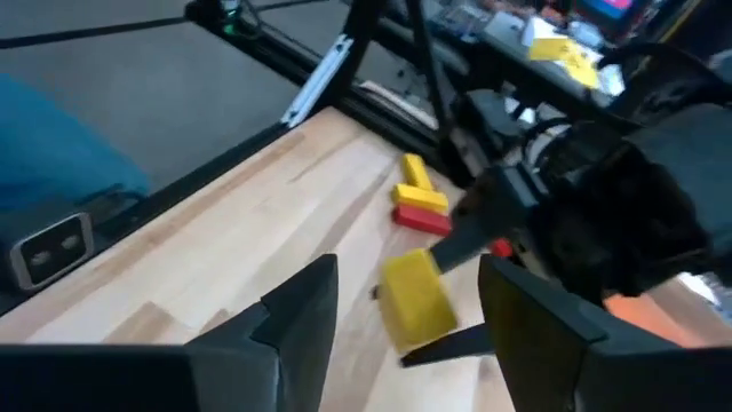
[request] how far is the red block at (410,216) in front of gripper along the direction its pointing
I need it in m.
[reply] 0.326
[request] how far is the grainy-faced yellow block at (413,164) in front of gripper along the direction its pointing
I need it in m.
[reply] 0.437
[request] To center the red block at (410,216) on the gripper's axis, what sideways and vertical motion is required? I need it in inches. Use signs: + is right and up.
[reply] (+1.4, -4.5)
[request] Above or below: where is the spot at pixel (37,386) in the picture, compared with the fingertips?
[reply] below
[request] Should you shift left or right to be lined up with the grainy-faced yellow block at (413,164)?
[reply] right
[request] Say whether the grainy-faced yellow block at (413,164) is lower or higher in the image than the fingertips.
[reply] higher
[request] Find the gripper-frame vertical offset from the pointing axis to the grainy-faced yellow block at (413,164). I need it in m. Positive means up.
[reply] -0.076
